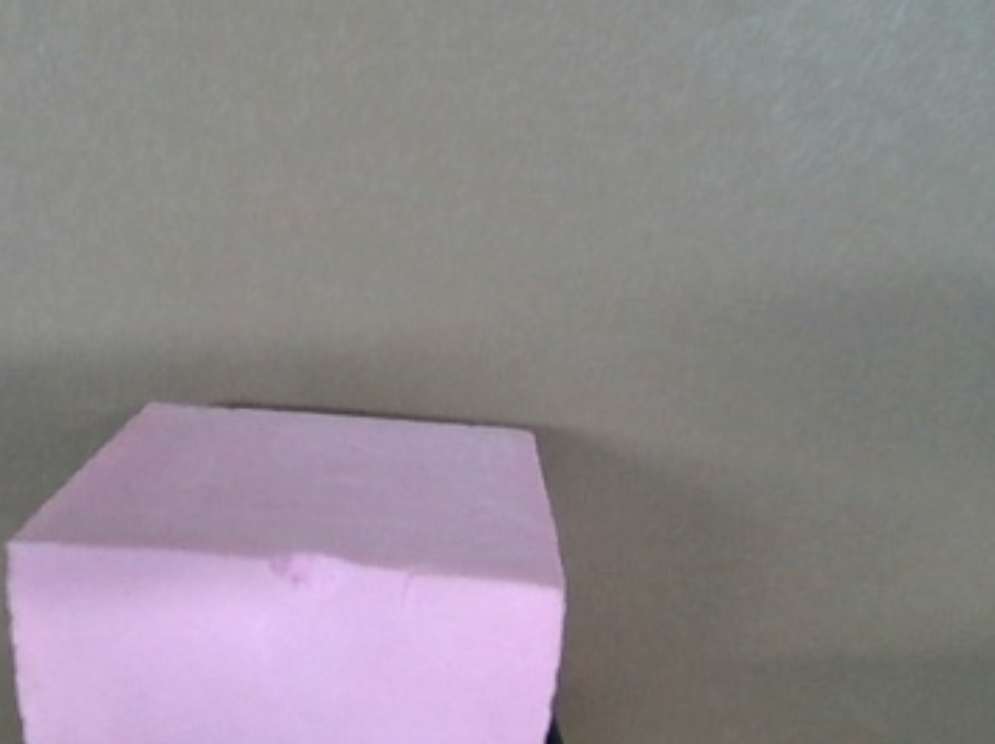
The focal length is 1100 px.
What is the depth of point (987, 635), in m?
0.181
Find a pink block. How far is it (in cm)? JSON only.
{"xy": [277, 610], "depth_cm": 11.4}
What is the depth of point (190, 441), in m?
0.155
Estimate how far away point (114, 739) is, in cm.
12.0
